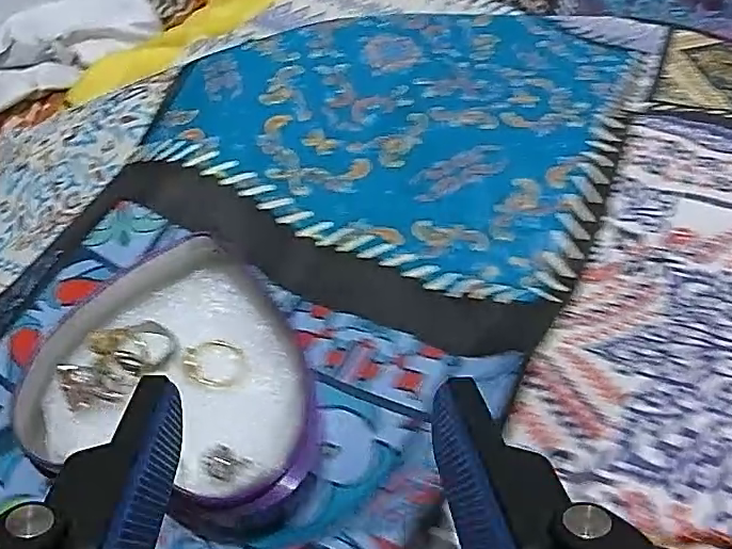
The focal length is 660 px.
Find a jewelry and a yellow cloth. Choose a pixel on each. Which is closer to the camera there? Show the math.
Jewelry: pixel (227, 369), depth ≈ 21.2 cm
Yellow cloth: pixel (227, 9), depth ≈ 57.7 cm
Depths: 21.2 < 57.7
Closer: jewelry
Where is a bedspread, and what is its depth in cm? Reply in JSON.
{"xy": [684, 167], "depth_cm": 27.0}
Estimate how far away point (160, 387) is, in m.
0.116
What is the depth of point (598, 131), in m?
0.294
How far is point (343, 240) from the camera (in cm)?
27.9
